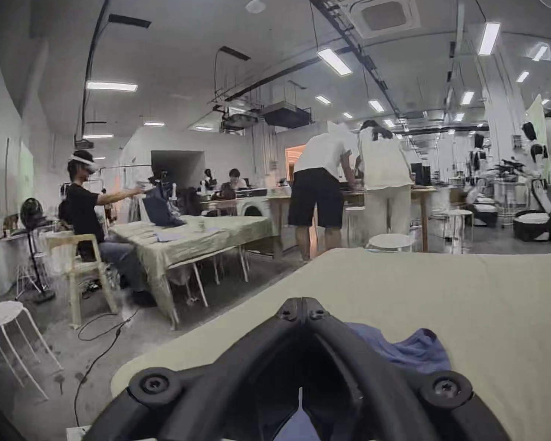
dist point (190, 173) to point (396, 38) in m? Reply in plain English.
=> approx 7.70 m
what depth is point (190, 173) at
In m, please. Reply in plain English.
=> Estimated at 6.79 m.
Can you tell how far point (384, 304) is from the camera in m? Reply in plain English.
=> It's 0.55 m away.
